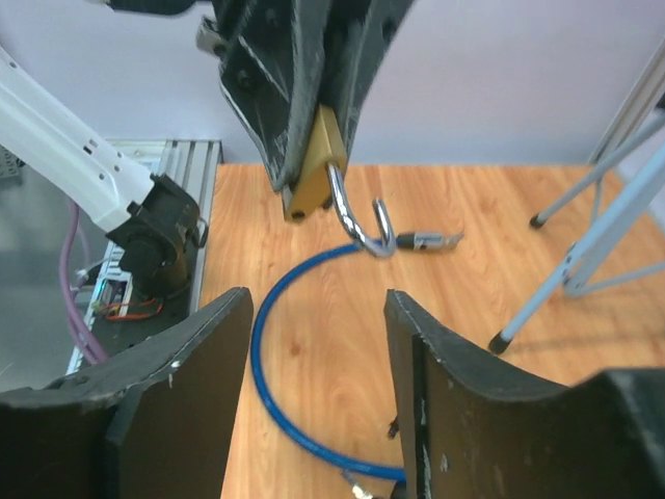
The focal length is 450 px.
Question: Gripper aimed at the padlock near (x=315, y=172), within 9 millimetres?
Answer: no

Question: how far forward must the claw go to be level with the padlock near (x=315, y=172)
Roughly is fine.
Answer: About 4 centimetres, forward only.

